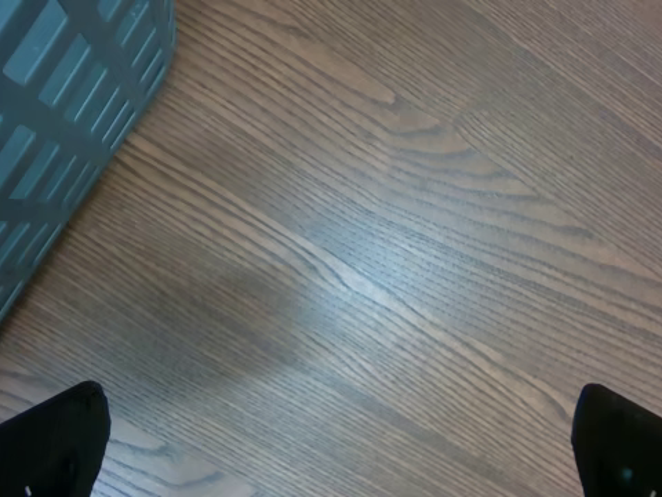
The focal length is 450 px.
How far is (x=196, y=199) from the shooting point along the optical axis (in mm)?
296

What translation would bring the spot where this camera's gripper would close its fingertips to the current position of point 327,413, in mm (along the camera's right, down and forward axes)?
(-2, 79, 212)

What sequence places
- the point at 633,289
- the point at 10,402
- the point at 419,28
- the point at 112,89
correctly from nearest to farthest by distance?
the point at 112,89 → the point at 10,402 → the point at 419,28 → the point at 633,289

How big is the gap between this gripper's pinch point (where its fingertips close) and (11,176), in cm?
14.3

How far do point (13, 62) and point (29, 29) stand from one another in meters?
0.010

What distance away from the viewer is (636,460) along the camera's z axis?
0.234 ft

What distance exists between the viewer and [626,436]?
0.245 feet

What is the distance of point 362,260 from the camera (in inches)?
12.30

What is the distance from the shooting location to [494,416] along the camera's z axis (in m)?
0.327

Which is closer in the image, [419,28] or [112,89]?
[112,89]

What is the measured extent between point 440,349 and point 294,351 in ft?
0.344

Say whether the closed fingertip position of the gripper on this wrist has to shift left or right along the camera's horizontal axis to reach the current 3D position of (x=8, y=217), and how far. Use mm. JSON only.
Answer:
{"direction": "left", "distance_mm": 126}

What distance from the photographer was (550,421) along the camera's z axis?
334mm

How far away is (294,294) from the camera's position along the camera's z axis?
30.5cm

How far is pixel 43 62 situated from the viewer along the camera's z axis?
138 mm

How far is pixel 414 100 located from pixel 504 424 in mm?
246

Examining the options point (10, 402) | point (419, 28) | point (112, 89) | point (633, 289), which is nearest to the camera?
point (112, 89)

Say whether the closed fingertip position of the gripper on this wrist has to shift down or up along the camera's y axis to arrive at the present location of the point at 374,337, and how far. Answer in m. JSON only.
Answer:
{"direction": "down", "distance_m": 0.028}

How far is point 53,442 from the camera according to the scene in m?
0.079

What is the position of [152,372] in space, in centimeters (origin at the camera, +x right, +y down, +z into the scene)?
(-11.6, 8.0, 29.0)

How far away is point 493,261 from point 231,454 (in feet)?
0.746

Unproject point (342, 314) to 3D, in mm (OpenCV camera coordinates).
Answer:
(8, 45, 310)

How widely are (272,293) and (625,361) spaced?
10.99 inches

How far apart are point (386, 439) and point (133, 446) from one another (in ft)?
0.555

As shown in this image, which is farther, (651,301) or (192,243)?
(651,301)

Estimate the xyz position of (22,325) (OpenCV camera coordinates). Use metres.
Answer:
(-0.192, 0.048, 0.279)

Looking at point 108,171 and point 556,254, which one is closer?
point 108,171
